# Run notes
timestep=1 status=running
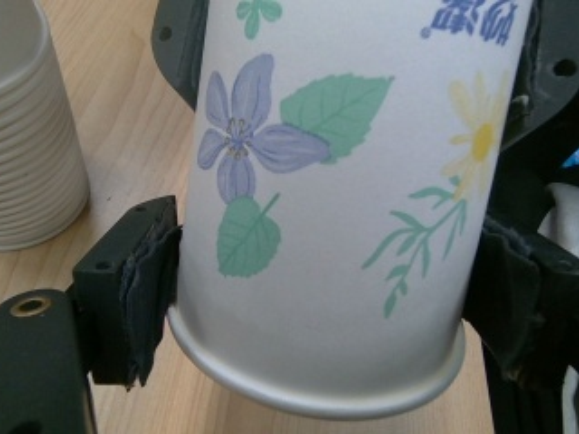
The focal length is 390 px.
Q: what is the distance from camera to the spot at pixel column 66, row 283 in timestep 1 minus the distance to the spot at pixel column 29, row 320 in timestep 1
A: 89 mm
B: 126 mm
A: B
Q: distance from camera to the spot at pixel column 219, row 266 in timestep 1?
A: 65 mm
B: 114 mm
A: A
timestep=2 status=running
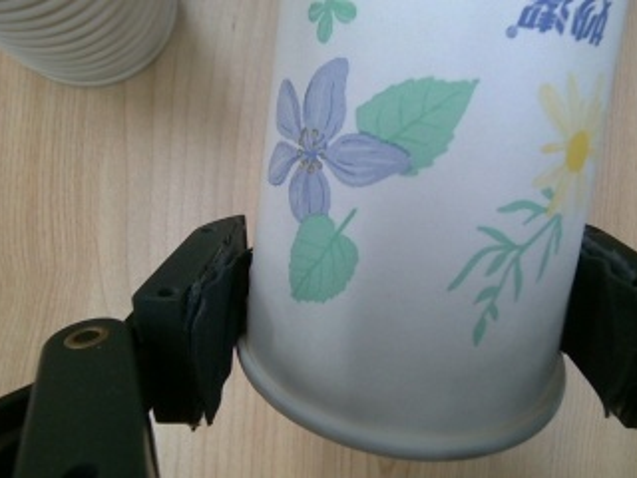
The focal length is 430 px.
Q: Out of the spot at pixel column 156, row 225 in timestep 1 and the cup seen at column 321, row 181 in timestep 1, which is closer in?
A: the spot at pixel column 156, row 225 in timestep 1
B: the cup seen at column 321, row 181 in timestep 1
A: B
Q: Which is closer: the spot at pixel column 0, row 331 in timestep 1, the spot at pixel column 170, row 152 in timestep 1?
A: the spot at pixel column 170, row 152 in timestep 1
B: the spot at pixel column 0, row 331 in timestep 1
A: B
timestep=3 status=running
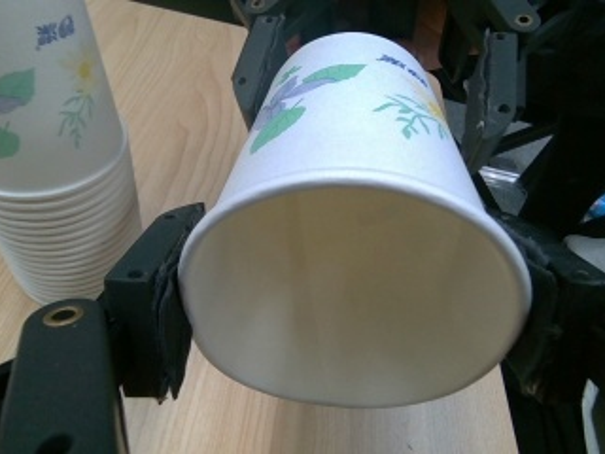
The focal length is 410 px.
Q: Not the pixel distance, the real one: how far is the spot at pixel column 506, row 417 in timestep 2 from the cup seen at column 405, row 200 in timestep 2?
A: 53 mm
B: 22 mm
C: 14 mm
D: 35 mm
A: D
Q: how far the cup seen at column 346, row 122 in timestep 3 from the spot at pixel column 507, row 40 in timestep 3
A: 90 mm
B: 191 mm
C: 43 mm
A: A
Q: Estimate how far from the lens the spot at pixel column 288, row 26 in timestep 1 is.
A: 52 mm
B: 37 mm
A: A
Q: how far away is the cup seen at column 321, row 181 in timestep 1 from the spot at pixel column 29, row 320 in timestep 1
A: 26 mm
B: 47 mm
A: B
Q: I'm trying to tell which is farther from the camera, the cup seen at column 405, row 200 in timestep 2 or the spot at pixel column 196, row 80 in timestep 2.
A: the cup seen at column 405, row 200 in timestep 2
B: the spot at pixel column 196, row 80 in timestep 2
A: B
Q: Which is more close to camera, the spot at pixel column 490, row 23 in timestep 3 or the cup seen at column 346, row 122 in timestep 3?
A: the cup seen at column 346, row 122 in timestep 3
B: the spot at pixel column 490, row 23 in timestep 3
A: A
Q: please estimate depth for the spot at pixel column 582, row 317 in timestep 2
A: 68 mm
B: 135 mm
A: A
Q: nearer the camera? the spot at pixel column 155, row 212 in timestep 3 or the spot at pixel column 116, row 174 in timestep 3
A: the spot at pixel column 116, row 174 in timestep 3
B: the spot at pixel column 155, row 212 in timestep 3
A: A
